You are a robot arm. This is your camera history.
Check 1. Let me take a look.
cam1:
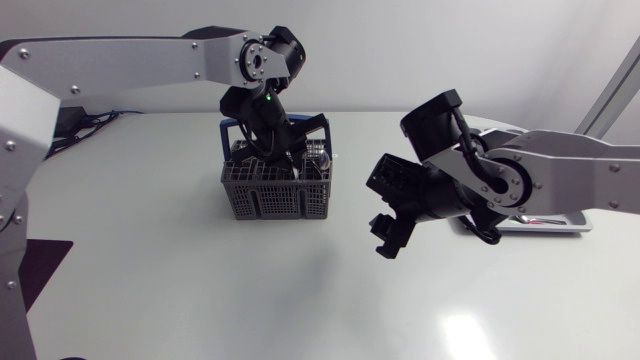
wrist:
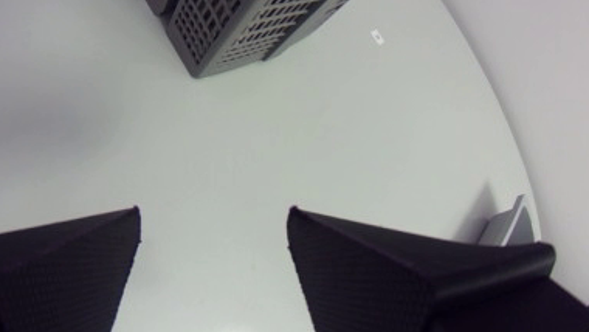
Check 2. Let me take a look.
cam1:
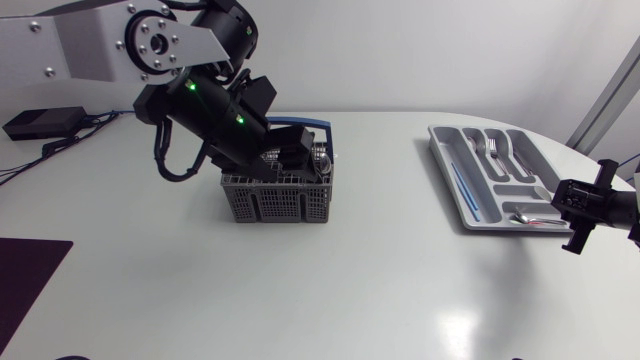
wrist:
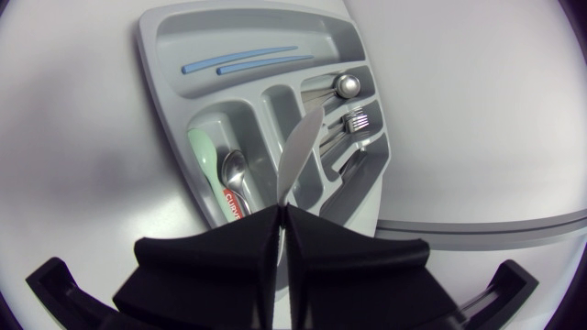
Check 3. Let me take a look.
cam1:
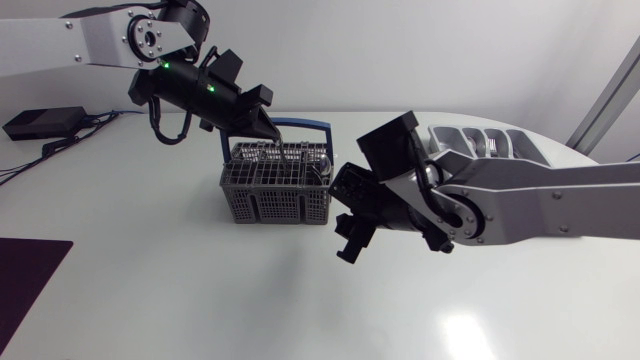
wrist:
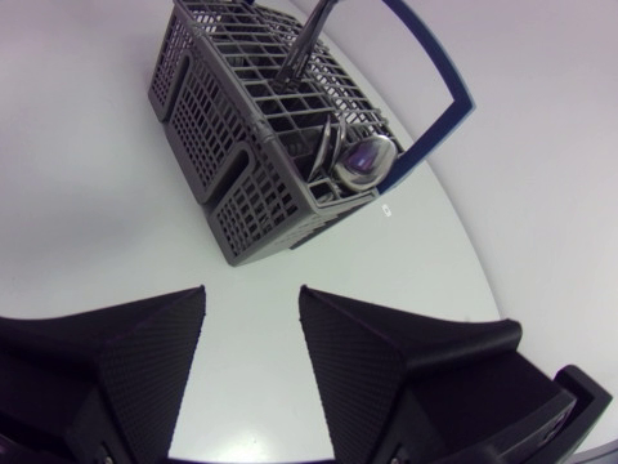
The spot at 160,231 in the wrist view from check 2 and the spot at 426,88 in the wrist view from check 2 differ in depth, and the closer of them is the spot at 160,231 in the wrist view from check 2.
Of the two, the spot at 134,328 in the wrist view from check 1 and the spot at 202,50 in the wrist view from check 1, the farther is the spot at 202,50 in the wrist view from check 1.
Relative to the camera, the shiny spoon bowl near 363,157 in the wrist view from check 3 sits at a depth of 16.5 centimeters.
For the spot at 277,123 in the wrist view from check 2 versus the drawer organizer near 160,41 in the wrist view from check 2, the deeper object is the spot at 277,123 in the wrist view from check 2.
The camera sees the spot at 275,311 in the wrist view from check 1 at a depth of 24.5 centimeters.
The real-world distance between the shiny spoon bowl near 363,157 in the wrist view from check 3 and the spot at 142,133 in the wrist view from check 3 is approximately 20.8 centimeters.
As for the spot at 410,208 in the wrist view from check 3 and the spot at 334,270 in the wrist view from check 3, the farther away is the spot at 410,208 in the wrist view from check 3.
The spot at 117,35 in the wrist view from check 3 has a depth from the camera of 25.6 centimeters.
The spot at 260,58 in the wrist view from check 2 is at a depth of 22.0 centimeters.
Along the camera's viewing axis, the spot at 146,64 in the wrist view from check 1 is 23.1 centimeters out.
